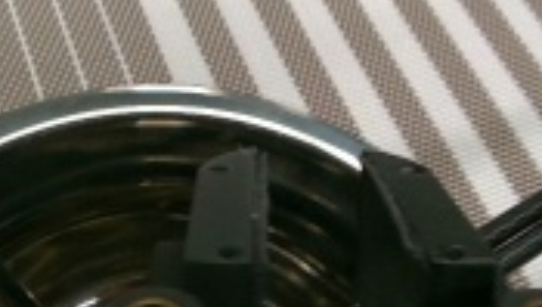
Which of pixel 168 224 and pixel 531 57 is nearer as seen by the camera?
pixel 168 224

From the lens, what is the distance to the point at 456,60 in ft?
0.707

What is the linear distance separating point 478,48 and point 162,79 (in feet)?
0.335

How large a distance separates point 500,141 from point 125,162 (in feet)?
0.388

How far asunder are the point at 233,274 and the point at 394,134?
0.130 metres

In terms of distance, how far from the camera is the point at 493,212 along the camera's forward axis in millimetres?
190

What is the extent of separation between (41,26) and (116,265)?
90mm

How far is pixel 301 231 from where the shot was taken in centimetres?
13.5

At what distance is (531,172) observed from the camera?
199 millimetres

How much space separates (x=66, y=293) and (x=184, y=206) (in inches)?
1.29

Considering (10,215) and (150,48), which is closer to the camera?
(10,215)

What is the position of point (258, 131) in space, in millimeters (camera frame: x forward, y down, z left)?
(134, -4, 3)

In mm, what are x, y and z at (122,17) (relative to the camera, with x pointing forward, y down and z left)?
(206, -42, 46)

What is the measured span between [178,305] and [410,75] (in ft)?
0.501

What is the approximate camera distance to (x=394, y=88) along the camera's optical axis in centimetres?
20.7

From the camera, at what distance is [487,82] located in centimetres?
21.3

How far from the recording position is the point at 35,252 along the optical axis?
0.458ft

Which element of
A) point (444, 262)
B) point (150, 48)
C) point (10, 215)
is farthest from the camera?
point (150, 48)

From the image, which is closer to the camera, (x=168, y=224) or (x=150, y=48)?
(x=168, y=224)

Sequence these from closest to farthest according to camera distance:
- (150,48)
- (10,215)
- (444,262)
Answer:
1. (444,262)
2. (10,215)
3. (150,48)

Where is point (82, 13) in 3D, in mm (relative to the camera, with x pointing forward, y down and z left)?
(205, -43, 58)

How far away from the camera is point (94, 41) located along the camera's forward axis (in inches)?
7.89

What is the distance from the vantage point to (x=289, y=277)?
146 millimetres
